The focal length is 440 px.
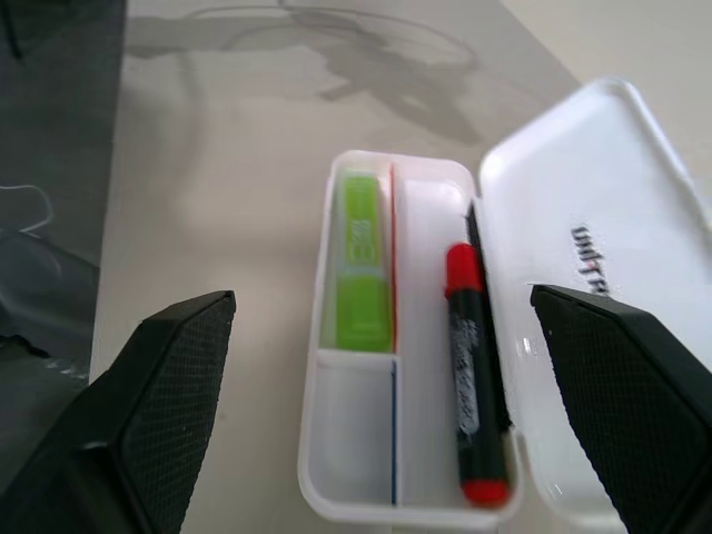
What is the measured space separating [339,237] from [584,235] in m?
0.121

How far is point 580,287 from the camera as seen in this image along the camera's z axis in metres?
0.193

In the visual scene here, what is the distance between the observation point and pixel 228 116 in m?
0.314

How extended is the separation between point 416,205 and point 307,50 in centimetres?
19.9

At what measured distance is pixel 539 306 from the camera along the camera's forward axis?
0.100 metres

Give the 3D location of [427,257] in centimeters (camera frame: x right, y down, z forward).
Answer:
(4.2, -0.5, 24.6)

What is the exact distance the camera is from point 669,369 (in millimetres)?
62

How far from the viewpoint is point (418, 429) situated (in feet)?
0.614

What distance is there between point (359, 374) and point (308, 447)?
0.041 m

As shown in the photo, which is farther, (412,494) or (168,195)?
(168,195)

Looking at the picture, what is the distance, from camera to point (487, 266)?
0.758 ft

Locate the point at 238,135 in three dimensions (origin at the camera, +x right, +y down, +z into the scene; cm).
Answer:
(-7.8, -9.1, 30.3)

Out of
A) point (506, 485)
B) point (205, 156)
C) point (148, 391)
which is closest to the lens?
point (148, 391)

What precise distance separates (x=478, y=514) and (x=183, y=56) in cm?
37.6

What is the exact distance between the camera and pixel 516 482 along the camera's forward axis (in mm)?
171

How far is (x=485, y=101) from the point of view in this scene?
355 mm

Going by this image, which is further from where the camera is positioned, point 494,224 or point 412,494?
point 494,224

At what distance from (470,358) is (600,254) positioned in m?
0.072

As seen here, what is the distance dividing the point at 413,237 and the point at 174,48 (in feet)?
0.885

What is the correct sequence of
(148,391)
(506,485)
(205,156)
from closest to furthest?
(148,391)
(506,485)
(205,156)

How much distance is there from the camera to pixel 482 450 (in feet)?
0.565

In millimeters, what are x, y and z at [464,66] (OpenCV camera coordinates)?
(99, -178, 387)

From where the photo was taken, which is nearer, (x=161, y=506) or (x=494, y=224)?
(x=161, y=506)
